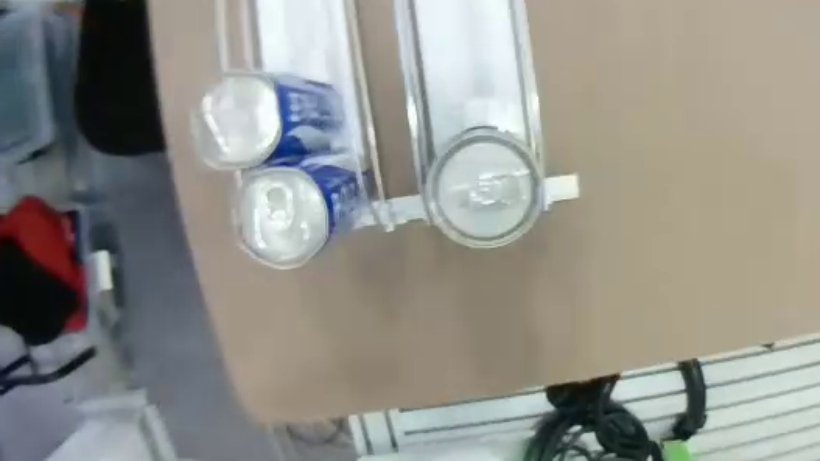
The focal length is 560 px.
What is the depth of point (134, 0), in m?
0.754
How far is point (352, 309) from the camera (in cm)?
43.0
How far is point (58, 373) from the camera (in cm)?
127.6
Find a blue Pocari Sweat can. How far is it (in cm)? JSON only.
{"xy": [294, 206], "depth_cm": 26.7}
